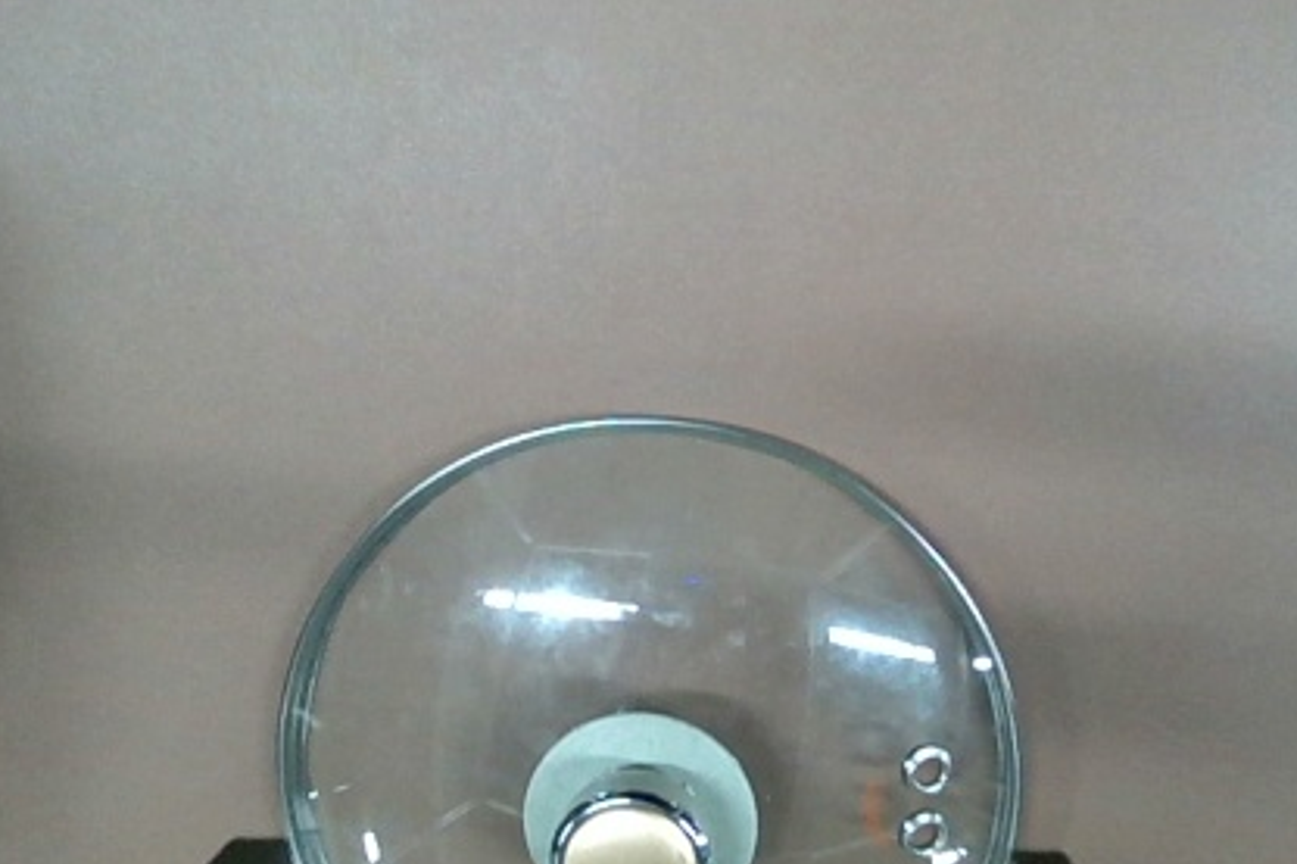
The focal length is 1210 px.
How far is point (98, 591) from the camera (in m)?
0.393
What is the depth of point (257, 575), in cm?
39.0
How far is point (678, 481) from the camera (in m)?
0.378
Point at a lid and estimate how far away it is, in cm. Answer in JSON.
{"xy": [656, 603], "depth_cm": 38.4}
